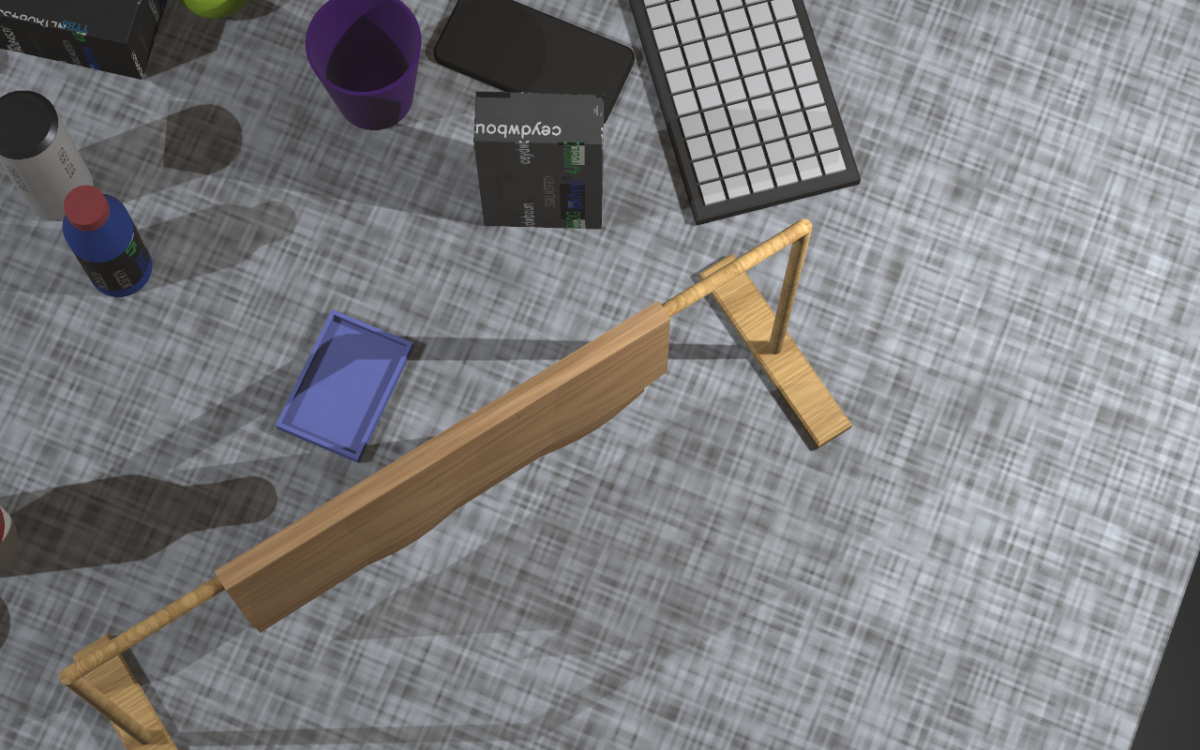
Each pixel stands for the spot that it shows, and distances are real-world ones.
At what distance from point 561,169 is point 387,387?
21.5cm

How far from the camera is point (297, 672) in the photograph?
1.727 m

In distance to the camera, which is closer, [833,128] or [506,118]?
[506,118]

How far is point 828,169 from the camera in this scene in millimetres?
1822

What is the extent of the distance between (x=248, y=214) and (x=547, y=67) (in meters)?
0.256

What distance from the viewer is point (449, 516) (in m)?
1.761

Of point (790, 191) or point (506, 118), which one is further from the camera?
point (790, 191)

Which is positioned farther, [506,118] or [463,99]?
[463,99]

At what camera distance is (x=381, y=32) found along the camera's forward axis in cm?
182.3

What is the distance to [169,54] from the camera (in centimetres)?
186.7

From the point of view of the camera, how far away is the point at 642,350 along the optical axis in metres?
1.536

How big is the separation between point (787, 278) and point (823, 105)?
0.860 feet

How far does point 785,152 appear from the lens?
71.88 inches

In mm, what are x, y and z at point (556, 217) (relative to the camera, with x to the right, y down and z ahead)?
(-33, -119, 1802)

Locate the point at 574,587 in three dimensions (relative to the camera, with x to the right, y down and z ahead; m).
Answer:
(-0.019, 0.155, 1.746)

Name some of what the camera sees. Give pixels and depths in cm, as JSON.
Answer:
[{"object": "phone", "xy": [532, 52], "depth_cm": 185.9}, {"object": "cup", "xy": [366, 58], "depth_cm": 185.7}]

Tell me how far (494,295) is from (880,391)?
0.299m

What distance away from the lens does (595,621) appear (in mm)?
1738
